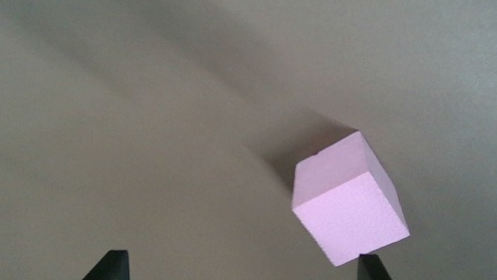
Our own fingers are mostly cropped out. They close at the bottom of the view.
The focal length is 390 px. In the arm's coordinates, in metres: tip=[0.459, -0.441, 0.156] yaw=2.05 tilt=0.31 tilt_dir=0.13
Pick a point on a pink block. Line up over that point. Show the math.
Pink block: pixel (344, 196)
Spot straight below the gripper: (276, 130)
Gap right in the image: about 0.049 m
Gap up in the image: about -0.018 m
Image right, in the arm's axes = (cos(yaw), sin(yaw)) = (cos(2.05), sin(2.05)) = (-0.461, 0.887)
Image up, in the arm's axes = (-sin(yaw), cos(yaw)) = (-0.887, -0.461)
Move = gap right * image right + gap up * image up = 0.049 * (-0.461, 0.887) + (-0.018) * (-0.887, -0.461) = (-0.007, 0.052) m
Goal = tip + move = (0.459, -0.441) + (-0.007, 0.052) = (0.452, -0.389) m
Distance to move = sqrt((-0.007)^2 + 0.052^2) = 0.052 m
Lined up already (within 0.02 m)? 0.052 >= 0.02, so no
